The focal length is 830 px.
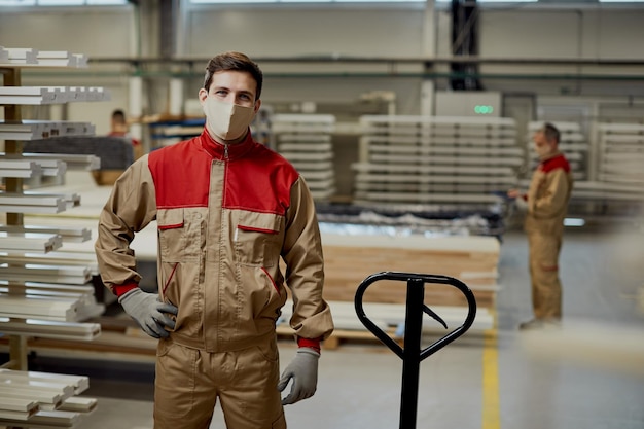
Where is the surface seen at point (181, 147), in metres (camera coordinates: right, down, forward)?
(-0.53, -0.25, 3.11)

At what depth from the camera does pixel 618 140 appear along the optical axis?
12.4 meters

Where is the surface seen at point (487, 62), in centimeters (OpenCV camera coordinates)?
(277, -255, 1392)

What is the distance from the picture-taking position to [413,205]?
12.9 m

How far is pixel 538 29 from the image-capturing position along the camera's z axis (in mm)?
14164

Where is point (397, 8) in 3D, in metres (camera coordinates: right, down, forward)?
(1.38, -3.75, 15.12)

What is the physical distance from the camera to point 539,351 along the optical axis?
7.14 meters

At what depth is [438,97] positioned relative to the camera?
13172 millimetres

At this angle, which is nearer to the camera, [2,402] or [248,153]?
[248,153]

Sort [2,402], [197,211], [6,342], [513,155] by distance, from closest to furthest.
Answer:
[197,211] → [2,402] → [6,342] → [513,155]

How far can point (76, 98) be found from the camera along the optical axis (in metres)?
4.25

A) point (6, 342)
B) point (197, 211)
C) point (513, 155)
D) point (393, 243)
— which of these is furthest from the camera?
point (513, 155)

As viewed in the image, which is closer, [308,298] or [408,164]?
[308,298]

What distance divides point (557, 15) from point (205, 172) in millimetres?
12183

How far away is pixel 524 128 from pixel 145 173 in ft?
35.3

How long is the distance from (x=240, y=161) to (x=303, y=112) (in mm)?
11359

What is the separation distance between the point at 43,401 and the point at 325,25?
12306 mm

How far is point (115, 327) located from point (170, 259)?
176 inches

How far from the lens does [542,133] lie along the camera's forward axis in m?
7.66

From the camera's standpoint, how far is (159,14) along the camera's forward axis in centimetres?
1584

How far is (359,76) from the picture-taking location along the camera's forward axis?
13734 millimetres

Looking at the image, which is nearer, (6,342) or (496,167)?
(6,342)

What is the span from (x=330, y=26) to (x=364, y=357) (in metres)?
9.72
